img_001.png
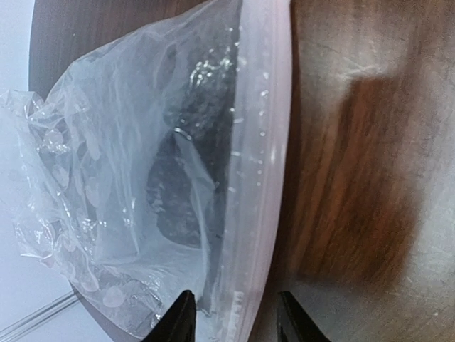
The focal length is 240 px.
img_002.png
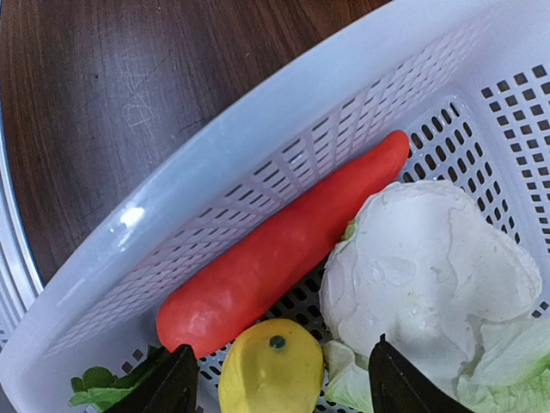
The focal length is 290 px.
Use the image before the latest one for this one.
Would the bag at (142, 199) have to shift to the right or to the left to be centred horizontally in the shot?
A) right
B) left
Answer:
A)
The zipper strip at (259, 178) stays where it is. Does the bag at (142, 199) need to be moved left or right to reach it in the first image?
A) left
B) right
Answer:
B)
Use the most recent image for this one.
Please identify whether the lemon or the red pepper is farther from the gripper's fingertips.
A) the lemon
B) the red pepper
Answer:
B)
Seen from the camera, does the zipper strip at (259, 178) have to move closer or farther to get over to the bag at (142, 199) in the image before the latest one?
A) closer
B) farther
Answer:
B)
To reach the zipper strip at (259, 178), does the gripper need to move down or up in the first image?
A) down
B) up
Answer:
B)
